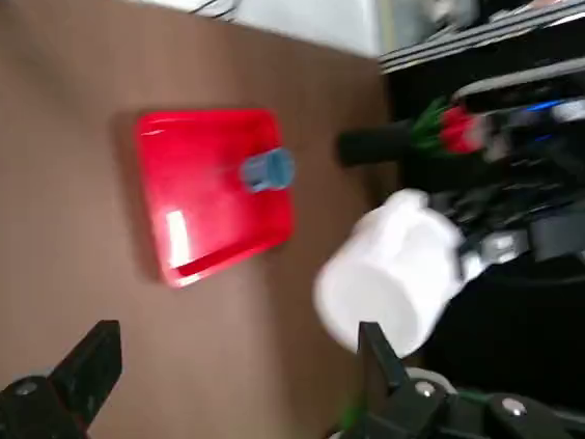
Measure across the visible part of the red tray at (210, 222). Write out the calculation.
True span ≈ 26.1 cm
Edges: (203, 111), (228, 265)
Span in the image = √((228 − 203)² + (265 − 111)²) = 156 px
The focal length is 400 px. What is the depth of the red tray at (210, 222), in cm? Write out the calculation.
Distance = focal length × true span / span in the image = 400 × 26.1 / 156 = 66.9 cm
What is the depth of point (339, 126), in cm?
108.7
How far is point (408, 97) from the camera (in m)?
1.336
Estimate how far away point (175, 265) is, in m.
0.634
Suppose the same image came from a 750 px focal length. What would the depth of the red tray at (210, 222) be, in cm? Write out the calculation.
Distance = focal length × true span / span in the image = 750 × 26.1 / 156 = 125.5 cm
